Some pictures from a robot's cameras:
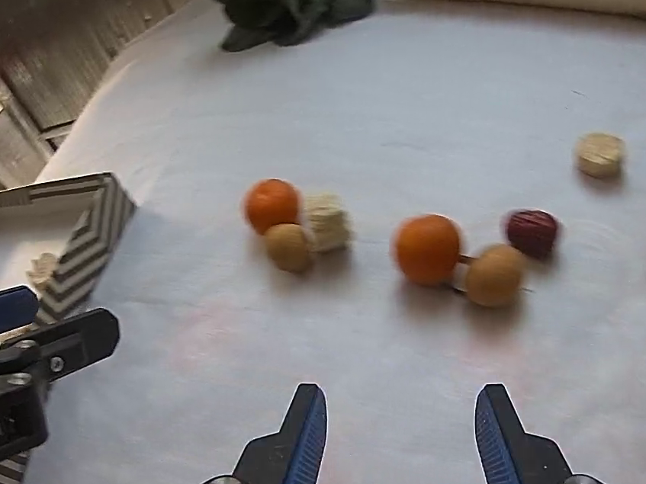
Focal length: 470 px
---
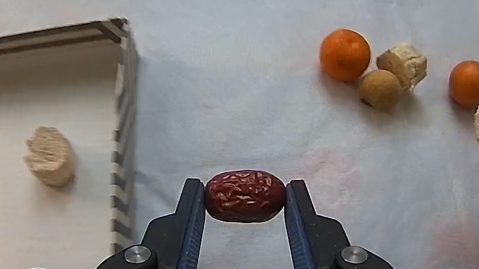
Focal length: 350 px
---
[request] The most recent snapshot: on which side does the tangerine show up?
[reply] Right
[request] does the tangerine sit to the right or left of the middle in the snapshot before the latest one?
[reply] Right
